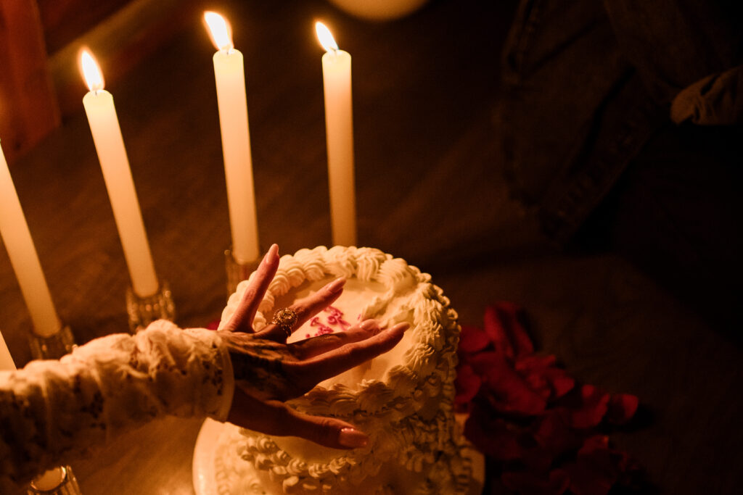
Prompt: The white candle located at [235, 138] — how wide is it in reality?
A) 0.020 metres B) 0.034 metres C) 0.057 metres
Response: A) 0.020 metres

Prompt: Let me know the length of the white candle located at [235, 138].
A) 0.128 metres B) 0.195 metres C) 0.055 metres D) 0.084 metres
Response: B) 0.195 metres

